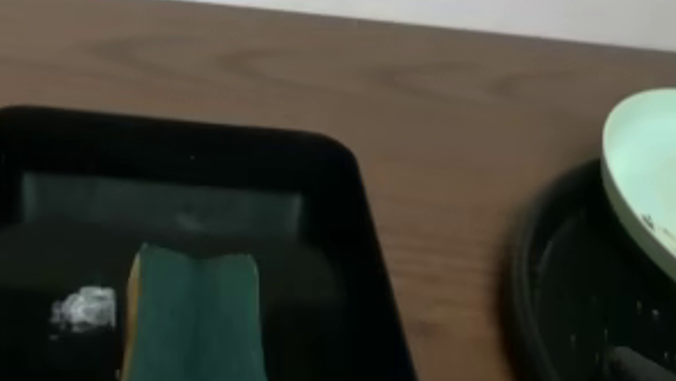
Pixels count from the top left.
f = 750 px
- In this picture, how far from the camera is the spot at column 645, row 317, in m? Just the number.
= 0.372
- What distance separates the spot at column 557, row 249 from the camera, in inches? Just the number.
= 15.8
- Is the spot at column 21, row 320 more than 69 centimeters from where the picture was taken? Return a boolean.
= false
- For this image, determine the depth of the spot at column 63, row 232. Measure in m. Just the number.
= 0.356
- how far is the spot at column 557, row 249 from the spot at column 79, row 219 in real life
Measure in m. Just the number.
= 0.245
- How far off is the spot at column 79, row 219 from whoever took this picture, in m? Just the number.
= 0.364
